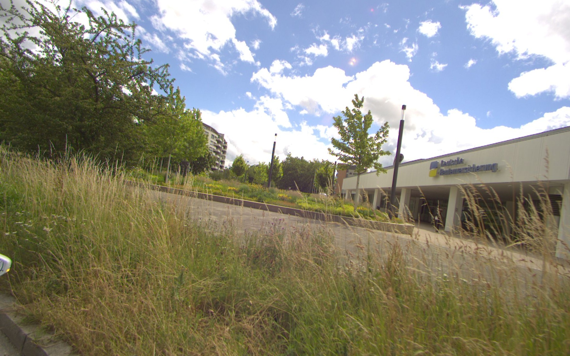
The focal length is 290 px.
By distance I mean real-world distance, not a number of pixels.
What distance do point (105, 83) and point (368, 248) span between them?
37.2ft

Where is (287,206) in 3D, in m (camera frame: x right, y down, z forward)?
(0.06, 1.07, 15.54)

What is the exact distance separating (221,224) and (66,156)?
21.3 feet

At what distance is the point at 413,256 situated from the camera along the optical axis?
25.5 feet

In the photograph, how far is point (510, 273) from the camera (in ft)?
23.7

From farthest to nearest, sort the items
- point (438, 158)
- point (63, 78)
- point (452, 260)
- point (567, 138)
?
point (438, 158), point (567, 138), point (63, 78), point (452, 260)

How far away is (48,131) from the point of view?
10.0m

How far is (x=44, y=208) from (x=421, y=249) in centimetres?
931

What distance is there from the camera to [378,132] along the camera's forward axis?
14.3 meters

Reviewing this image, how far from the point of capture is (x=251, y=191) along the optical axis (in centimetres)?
1870

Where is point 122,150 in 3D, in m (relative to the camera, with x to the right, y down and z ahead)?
(-6.34, -1.31, 11.30)

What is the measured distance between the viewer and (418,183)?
28183 mm

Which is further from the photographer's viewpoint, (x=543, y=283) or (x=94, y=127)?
(x=94, y=127)

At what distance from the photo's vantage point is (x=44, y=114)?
409 inches

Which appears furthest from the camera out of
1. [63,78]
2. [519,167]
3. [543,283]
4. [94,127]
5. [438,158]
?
[438,158]

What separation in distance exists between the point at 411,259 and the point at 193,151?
22.3 m

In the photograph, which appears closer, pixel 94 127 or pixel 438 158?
pixel 94 127

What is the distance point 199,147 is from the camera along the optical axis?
2697 cm

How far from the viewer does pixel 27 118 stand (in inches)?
417

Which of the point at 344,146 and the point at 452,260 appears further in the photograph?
the point at 344,146

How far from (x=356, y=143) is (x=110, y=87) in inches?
446

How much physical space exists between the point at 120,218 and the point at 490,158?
21.1m

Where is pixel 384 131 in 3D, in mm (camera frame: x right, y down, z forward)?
(4837, -2556, 14400)
